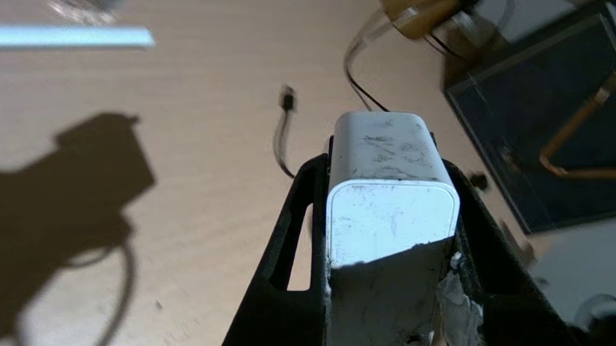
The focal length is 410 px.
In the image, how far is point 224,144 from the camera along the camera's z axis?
0.396 metres

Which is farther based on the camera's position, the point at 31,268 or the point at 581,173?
the point at 581,173

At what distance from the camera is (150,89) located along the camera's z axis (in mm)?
372

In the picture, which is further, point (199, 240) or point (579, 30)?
point (579, 30)

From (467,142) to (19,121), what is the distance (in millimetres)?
585

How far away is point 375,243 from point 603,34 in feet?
1.898

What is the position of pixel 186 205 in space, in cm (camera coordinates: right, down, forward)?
(-10.3, 2.8, 35.8)

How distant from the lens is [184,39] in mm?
410

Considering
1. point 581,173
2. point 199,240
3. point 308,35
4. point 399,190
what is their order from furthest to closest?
point 581,173 > point 308,35 > point 199,240 > point 399,190

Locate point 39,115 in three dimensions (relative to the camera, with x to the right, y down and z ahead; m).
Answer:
(-0.195, -0.042, 0.317)

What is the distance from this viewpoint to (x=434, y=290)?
100 millimetres

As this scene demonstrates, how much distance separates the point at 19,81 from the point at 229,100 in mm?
165

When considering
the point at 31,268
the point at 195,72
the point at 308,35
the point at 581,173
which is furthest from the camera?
the point at 581,173

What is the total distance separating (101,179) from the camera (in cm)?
32.7

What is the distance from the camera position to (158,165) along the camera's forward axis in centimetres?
35.5

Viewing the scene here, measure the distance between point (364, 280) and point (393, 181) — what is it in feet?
0.092

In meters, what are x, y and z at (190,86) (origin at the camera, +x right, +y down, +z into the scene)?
(-0.109, -0.081, 0.395)

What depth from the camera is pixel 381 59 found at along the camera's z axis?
59.3cm

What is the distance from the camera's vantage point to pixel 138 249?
32.7cm

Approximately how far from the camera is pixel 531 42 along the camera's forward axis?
22.22 inches

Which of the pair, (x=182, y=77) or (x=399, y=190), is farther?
(x=182, y=77)

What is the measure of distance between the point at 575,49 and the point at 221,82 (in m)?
0.468

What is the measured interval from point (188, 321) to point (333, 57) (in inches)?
13.97
